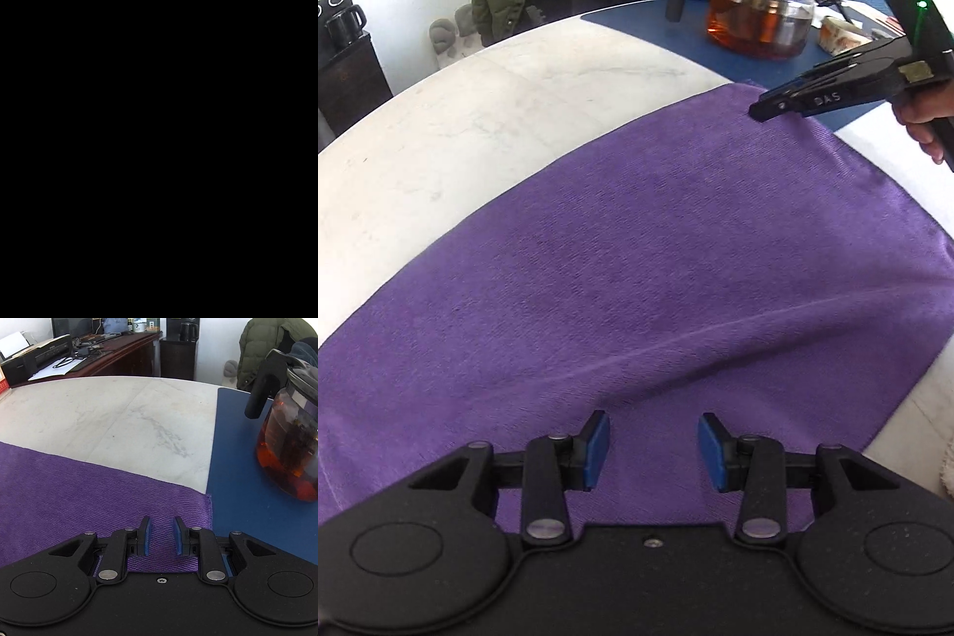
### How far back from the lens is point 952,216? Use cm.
24.0

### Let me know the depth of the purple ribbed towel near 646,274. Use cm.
19.6

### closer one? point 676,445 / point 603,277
point 676,445

